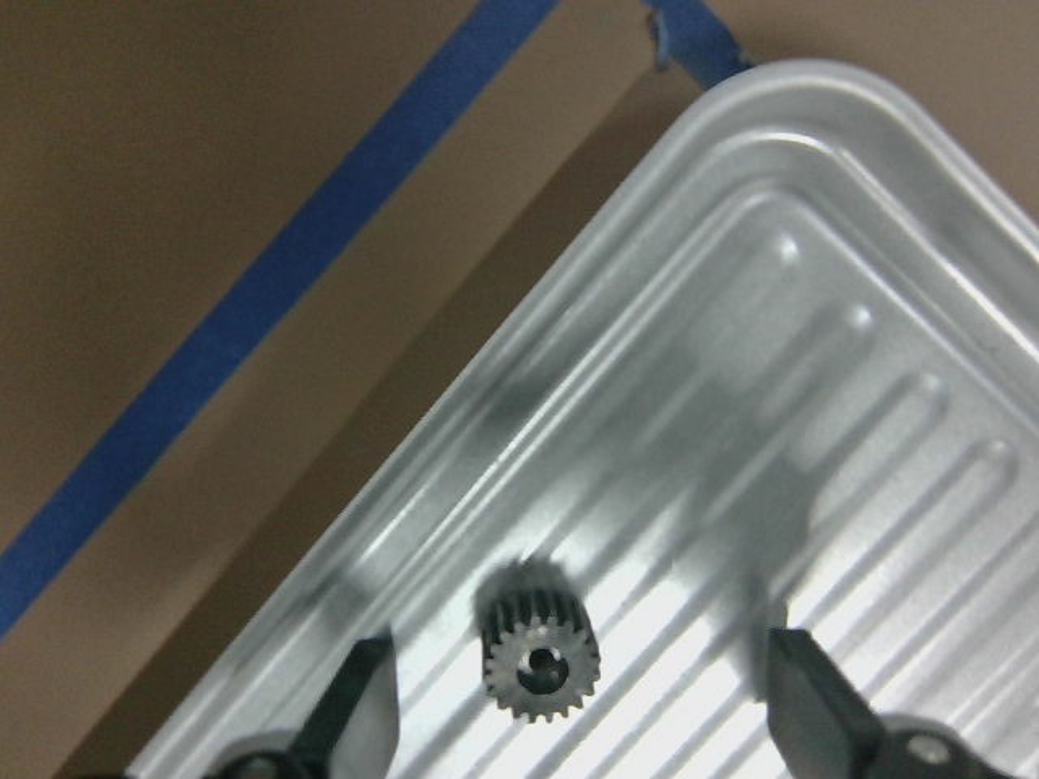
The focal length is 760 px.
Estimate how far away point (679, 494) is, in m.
0.14
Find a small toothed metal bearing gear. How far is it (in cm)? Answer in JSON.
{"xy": [539, 640], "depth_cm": 13.2}
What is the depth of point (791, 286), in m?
0.14
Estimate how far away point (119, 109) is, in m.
0.13
